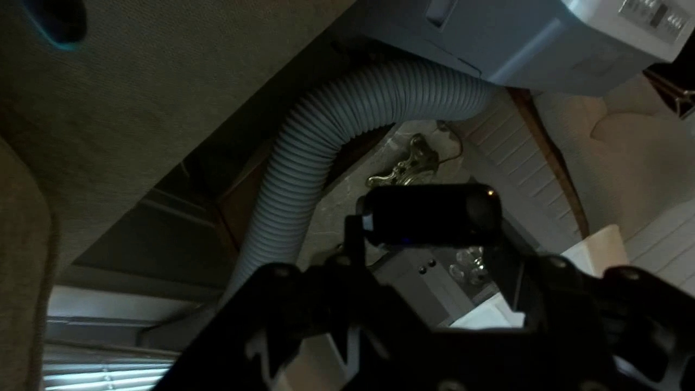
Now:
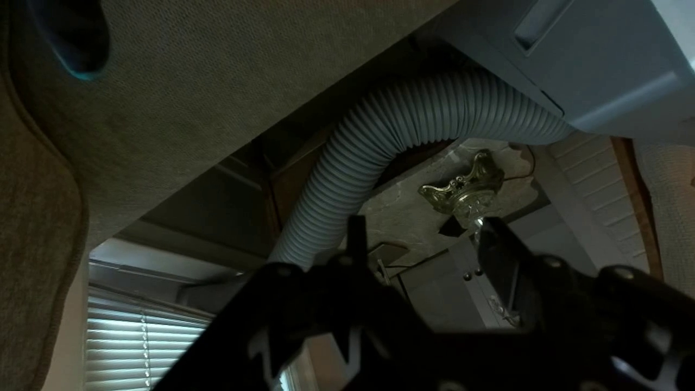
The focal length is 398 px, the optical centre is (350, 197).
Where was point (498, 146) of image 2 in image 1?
[429, 129]
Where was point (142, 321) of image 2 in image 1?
[104, 371]
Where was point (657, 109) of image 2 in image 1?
[552, 56]
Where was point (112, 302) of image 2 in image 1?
[68, 356]
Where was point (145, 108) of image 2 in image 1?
[108, 102]
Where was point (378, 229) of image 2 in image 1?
[334, 231]
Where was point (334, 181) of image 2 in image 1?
[288, 180]
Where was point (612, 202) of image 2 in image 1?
[532, 175]
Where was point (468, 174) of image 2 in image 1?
[408, 158]
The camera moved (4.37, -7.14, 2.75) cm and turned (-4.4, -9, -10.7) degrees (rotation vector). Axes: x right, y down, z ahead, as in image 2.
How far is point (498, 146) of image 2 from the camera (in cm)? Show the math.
Match in image 1: (429, 129)
Lens distortion: small
Without the rotation = (429, 129) rotated by (4.4, 9, 10.7) degrees = (513, 116)
Shift in y = 116 − 146 = -30 px
Pixels from centre = 116 − 197 = -81 px
Depth = (focal length × move down − pixels from centre × move ahead) / shift = (398 × (-7.14) − (-81) × 2.75) / (-30) = (-2841.72 − (-222.75)) / (-30) = -2618.97 / (-30) = 87.3 cm
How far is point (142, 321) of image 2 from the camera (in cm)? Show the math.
Match in image 1: (104, 371)
Lens distortion: small
Without the rotation = (104, 371) rotated by (4.4, 9, 10.7) degrees = (166, 286)
Shift in y = 286 − 321 = -35 px
Pixels from centre = 286 − 197 = 89 px
Depth = (focal length × move down − pixels from centre × move ahead) / shift = (398 × (-7.14) − 89 × 2.75) / (-35) = (-2841.72 − 244.75) / (-35) = -3086.47 / (-35) = 88.2 cm
